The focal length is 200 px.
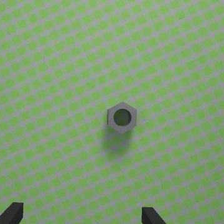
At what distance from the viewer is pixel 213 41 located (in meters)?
0.258

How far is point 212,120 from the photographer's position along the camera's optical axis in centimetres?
25.7

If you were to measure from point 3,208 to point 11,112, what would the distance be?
0.388 ft

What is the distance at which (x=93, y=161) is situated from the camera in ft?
0.791

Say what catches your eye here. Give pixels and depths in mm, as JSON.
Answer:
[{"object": "nut", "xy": [130, 119], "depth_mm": 231}]

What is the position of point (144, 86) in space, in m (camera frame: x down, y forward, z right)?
(-0.031, 0.248, 0.038)

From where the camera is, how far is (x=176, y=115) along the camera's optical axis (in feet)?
0.829

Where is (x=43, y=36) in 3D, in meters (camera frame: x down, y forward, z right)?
(-0.093, 0.235, -0.084)

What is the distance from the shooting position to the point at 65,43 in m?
0.238

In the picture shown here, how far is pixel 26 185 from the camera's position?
0.232 meters

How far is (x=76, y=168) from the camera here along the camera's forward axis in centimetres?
23.9

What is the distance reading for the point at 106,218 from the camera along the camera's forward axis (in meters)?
0.243
